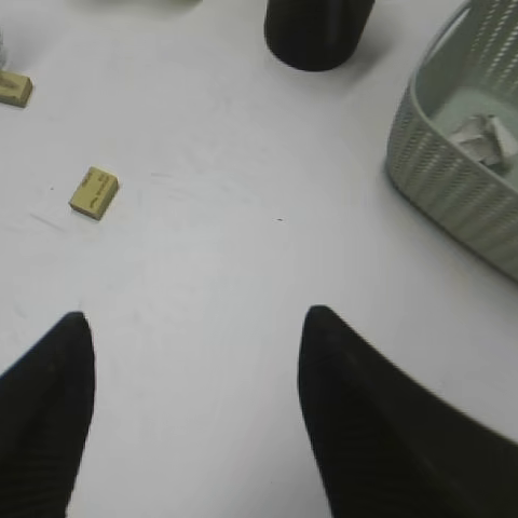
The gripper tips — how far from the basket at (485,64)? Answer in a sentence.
The basket at (485,64) lies roughly 387 millimeters from the fingertips.
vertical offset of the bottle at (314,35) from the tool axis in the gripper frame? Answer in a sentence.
In the gripper's frame, the bottle at (314,35) sits relative to its pointing line, up or down, at 48 millimeters up.
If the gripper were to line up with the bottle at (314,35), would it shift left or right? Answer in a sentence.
With respect to the fingers, the bottle at (314,35) is located on the right.
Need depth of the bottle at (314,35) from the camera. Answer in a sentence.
The bottle at (314,35) lies at roughly 394 millimeters from the camera.
